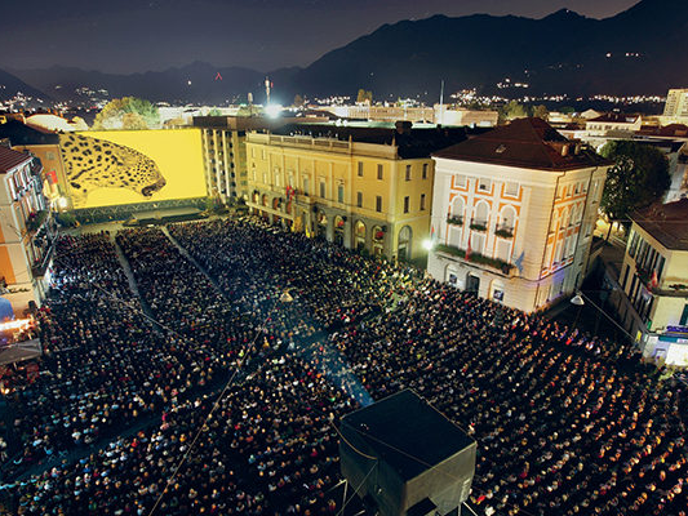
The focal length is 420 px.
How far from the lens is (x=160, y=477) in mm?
17358

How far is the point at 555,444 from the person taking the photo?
19322 millimetres

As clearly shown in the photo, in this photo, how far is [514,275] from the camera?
3314cm

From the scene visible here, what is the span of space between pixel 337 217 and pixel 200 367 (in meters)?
27.6

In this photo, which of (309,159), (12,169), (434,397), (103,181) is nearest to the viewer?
(434,397)

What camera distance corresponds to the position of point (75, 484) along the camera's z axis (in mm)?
16873

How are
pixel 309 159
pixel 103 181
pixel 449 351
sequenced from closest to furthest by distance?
pixel 449 351
pixel 309 159
pixel 103 181

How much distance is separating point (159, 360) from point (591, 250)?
40.3 meters

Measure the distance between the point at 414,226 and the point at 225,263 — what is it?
20.0 meters

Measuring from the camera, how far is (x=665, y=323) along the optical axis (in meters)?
27.1

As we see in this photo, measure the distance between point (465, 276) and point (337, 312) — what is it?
12.8 metres

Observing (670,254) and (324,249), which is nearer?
(670,254)

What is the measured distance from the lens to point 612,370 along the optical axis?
24.5m

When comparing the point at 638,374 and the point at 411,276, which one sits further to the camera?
the point at 411,276

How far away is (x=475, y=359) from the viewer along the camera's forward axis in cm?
2555

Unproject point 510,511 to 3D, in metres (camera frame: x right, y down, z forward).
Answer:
(6.36, 9.65, 15.94)

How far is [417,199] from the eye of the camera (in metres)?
44.8

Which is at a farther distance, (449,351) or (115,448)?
(449,351)

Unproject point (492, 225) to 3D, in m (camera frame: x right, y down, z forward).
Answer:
(12.18, -2.70, 34.30)

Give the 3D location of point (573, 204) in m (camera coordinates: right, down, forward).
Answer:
(18.51, -4.31, 33.52)

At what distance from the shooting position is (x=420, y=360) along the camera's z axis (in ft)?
83.3

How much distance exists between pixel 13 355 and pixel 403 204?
3298cm

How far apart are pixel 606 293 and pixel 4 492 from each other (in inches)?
1737
